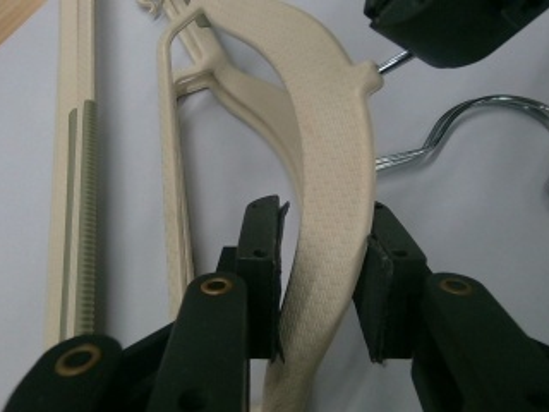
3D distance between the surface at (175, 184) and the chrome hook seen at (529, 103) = 145 mm
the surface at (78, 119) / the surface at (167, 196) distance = 74 mm
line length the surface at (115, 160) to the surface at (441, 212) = 145 mm
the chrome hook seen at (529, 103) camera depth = 141 mm
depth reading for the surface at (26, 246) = 170 mm
